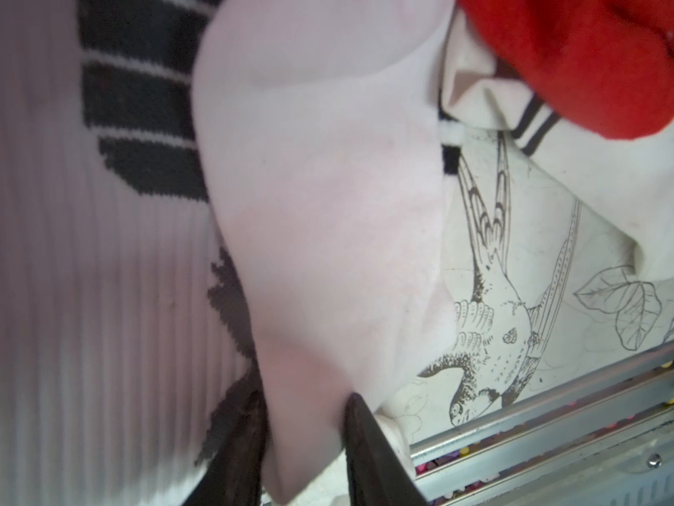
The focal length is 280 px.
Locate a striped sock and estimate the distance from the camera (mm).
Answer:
(638,197), 146 mm

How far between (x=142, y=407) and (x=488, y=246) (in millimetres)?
145

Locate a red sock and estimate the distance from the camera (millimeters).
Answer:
(573, 65), 95 millimeters

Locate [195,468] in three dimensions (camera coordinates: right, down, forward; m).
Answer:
(-0.048, 0.069, 0.093)

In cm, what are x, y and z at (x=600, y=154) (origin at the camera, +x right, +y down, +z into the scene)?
(10.7, -3.8, 12.8)

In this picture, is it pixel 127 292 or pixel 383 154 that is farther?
pixel 383 154

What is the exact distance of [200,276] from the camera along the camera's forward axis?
81 mm

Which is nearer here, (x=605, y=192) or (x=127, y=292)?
(x=127, y=292)

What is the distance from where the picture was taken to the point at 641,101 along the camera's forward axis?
0.353 feet

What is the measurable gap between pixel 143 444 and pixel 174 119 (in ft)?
0.295

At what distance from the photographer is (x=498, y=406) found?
17.0 centimetres

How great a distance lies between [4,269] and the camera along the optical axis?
0.173 ft

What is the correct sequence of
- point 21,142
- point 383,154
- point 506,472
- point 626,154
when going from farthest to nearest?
point 506,472 > point 626,154 > point 383,154 > point 21,142

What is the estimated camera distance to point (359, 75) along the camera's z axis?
0.271ft

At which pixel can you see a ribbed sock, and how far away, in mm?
[47,285], 59 mm

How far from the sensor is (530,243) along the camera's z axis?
0.468 feet

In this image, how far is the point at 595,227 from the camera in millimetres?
150

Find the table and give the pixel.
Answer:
(550,271)

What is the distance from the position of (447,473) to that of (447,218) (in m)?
0.143

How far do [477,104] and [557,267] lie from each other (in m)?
0.095

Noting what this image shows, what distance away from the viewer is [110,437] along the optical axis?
0.076m

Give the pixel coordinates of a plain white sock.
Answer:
[311, 218]
